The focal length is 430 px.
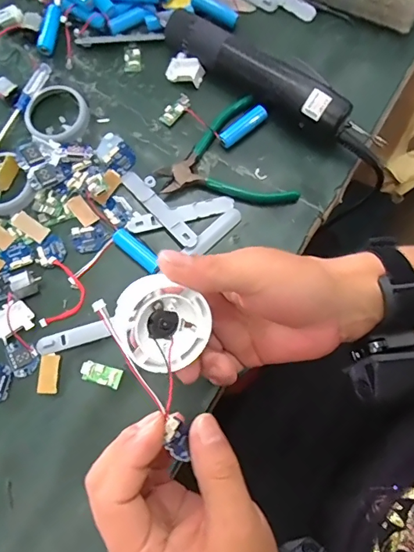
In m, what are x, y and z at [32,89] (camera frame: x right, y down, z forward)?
(-0.165, -0.177, 0.408)

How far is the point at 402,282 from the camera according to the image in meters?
0.281

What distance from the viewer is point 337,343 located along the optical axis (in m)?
0.293

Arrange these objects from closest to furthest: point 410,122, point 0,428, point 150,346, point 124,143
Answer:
point 150,346 < point 0,428 < point 124,143 < point 410,122

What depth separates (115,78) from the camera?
421mm

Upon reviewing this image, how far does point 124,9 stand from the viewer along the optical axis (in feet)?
1.384

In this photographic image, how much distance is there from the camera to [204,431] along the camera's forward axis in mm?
241

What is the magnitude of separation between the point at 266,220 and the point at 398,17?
9.24 inches

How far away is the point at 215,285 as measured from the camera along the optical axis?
0.817ft

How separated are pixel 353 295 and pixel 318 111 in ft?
0.590

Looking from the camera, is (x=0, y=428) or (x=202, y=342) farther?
(x=0, y=428)

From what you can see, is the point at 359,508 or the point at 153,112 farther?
the point at 153,112

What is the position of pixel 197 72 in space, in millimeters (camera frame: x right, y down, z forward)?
(-9, -196, 415)

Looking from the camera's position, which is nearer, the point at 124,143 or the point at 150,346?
the point at 150,346

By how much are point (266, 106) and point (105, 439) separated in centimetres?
32.2

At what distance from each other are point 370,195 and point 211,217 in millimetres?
482

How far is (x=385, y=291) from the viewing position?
0.278m

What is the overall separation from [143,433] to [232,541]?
2.90 inches

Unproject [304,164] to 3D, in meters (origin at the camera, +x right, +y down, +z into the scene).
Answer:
(0.091, -0.104, 0.400)

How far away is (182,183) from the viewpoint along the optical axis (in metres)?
0.385

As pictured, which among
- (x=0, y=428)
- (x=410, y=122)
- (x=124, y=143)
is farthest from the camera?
(x=410, y=122)

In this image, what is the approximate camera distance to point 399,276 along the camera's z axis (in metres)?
0.283

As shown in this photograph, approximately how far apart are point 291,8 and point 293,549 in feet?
1.569
